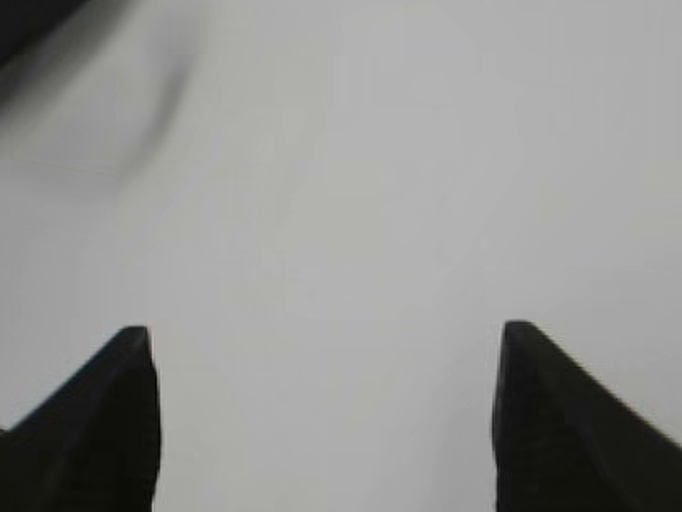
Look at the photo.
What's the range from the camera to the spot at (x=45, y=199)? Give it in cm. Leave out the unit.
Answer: 40
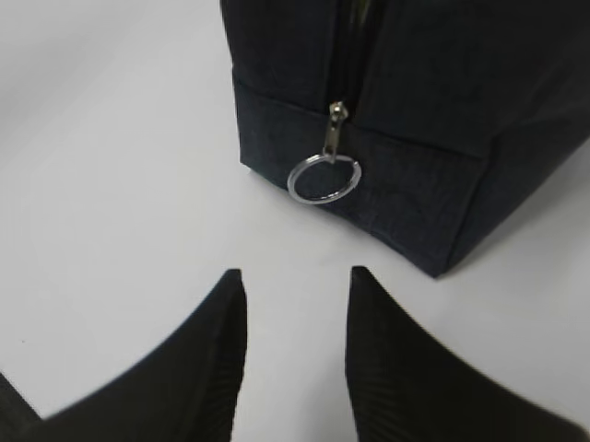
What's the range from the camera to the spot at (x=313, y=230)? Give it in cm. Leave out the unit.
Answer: 24
